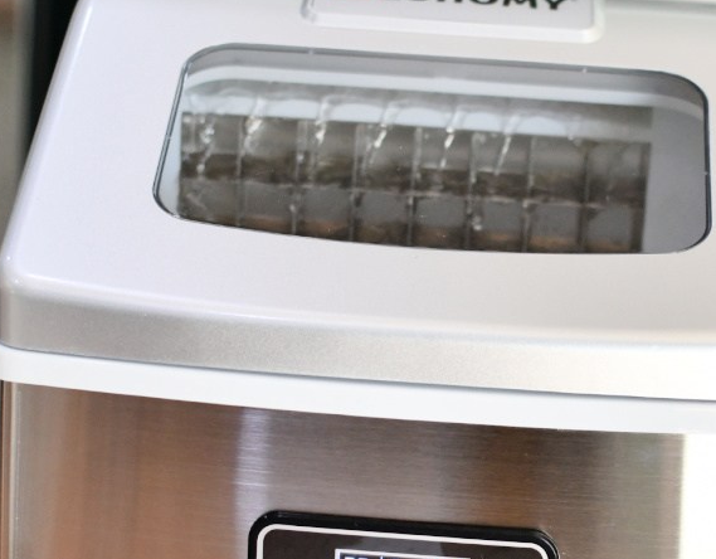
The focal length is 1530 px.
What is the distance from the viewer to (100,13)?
2.08 ft

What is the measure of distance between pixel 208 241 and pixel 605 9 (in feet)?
0.69

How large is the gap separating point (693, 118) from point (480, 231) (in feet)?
0.36

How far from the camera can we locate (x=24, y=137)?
1.46m

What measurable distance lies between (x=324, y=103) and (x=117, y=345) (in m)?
0.19

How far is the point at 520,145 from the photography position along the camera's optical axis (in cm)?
69

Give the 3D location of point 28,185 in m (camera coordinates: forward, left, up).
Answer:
(0.58, 0.12, 0.03)

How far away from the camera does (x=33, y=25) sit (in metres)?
1.43

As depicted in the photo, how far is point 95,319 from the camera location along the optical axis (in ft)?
1.78

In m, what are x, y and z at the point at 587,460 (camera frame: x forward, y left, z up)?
(0.54, -0.08, -0.06)

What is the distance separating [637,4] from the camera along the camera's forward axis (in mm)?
657

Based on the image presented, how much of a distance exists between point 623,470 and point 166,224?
19 cm

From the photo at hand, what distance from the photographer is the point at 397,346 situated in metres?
0.53

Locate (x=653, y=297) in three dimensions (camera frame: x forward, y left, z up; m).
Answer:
(0.54, -0.10, -0.01)

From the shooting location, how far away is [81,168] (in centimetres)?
58

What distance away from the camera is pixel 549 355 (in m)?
0.52

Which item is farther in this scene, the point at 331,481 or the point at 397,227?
the point at 397,227

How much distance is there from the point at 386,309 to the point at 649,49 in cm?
18

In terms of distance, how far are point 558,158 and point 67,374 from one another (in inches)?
10.0

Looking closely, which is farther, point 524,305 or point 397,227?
point 397,227

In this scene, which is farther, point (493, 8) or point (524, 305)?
point (493, 8)
